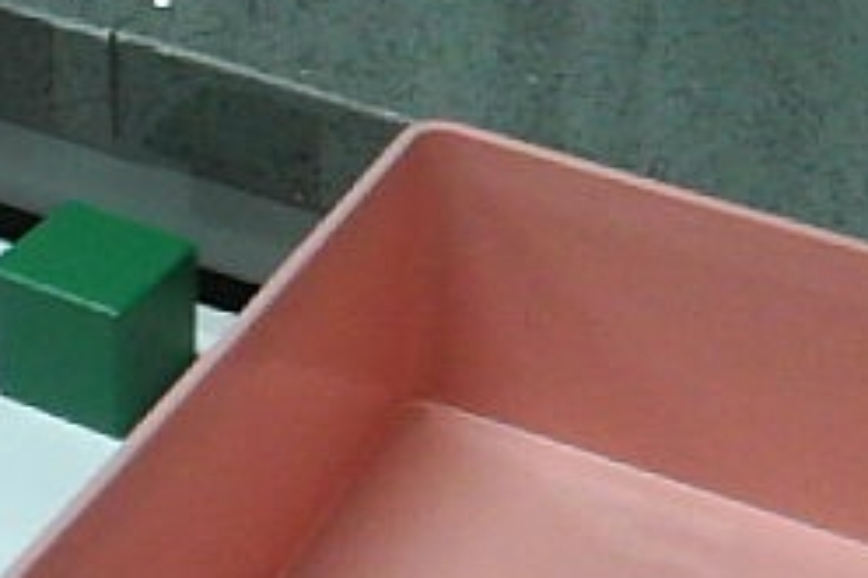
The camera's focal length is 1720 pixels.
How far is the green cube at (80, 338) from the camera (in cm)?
55.1
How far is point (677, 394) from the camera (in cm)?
54.2
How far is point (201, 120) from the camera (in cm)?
56.3
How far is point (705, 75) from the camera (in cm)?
58.4
